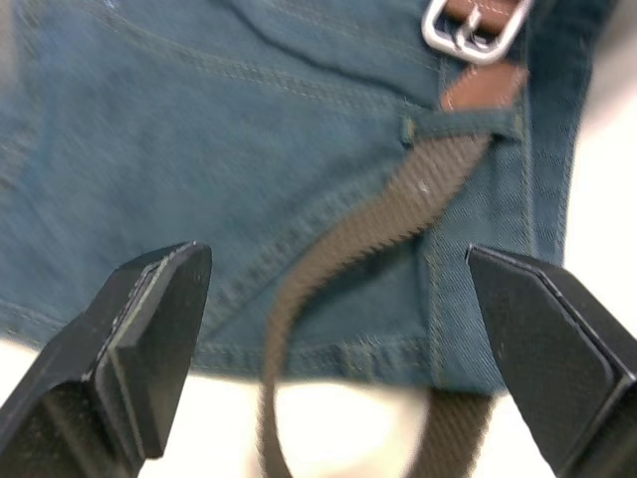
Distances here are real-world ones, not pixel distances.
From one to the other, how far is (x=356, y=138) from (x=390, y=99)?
28mm

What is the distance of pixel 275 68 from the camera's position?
20.6cm

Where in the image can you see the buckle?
(476, 25)

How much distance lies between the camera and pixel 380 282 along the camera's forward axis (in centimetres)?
16.9

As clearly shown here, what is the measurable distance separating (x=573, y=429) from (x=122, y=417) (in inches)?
2.91

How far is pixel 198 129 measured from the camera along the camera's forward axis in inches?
7.82

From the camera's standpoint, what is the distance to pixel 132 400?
0.062m

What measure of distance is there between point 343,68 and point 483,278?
150 millimetres

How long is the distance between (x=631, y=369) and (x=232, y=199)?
0.164 m

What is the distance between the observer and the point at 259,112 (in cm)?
20.0

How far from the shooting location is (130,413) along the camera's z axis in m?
0.063

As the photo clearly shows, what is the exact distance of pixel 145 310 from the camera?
0.064 m

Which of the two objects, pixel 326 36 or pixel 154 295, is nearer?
pixel 154 295

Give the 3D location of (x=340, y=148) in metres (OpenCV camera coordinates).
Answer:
(0.011, -0.045, 0.196)

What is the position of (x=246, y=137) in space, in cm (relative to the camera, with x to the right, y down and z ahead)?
(-3.7, -5.1, 19.8)

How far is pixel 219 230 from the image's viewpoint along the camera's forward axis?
18.5 cm

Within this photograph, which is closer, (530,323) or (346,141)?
(530,323)
